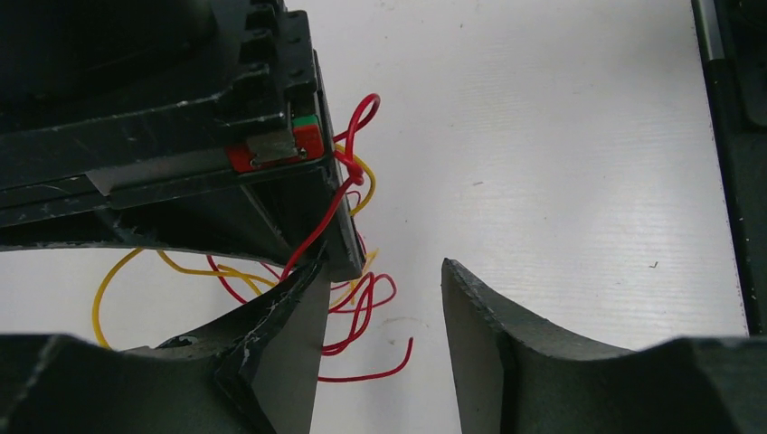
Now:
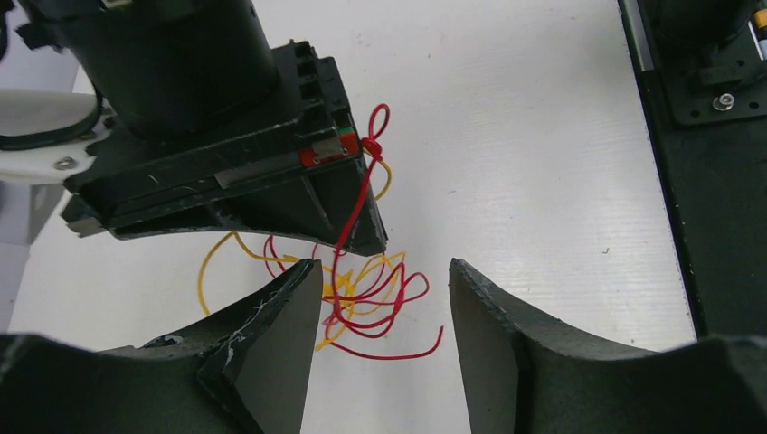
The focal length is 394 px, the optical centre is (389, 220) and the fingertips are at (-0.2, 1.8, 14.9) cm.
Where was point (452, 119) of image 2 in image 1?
[483, 100]
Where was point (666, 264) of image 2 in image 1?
[724, 286]
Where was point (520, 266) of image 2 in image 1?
[552, 274]
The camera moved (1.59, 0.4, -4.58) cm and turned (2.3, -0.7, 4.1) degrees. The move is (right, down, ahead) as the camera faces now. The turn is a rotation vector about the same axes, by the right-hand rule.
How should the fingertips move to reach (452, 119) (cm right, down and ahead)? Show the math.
Match in image 1: (483, 100)
Lens distortion: small
Corrected for the turn = (483, 100) rotated by (-2.3, 0.7, -4.1) degrees = (479, 110)
Disparity in x = 479 - 452 = 27 px
Pixels from centre = 479 - 389 = 90 px
Depth = (focal length * move right - pixels from centre * move ahead) / disparity = (394 * 1.59 - 90 * (-4.58)) / 27 = (626.46 - (-412.2)) / 27 = 1038.66 / 27 = 38.5 cm
Right of the camera = (x - centre x) * depth / focal length = (452 - 389) * 38.5 / 394 = 6.2 cm
Down from the camera = (y - centre y) * depth / focal length = (119 - 220) * 38.5 / 394 = -9.9 cm
From the fingertips = (right, down, depth) - fingertips = (6.2, -9.9, 38.5) - (-0.2, 1.8, 14.9) = (6.4, -11.7, 23.6) cm
Between the fingers? no
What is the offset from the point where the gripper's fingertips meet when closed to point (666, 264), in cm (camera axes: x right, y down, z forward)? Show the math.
Match in image 1: (724, 286)
Lens distortion: small
Corrected for the turn = (724, 286) rotated by (-2.3, 0.7, -4.1) degrees = (739, 278)
Disparity in x = 739 - 666 = 73 px
Pixels from centre = 739 - 389 = 350 px
Depth = (focal length * move right - pixels from centre * move ahead) / disparity = (394 * 1.59 - 350 * (-4.58)) / 73 = (626.46 - (-1603)) / 73 = 2229.46 / 73 = 30.5 cm
Right of the camera: about 21.7 cm
Down from the camera: about 3.5 cm
From the fingertips = (right, down, depth) - fingertips = (21.7, 3.5, 30.5) - (-0.2, 1.8, 14.9) = (21.9, 1.7, 15.6) cm
Between the fingers? no
